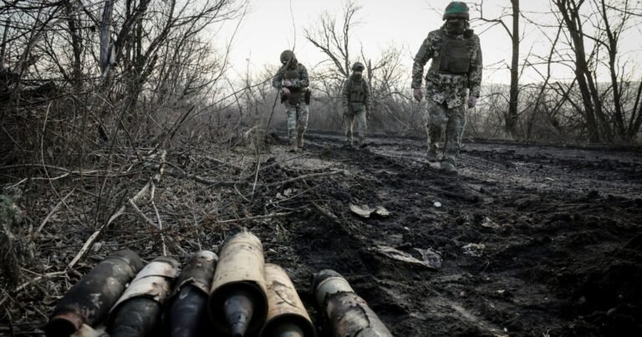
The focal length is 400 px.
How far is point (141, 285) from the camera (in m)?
1.80
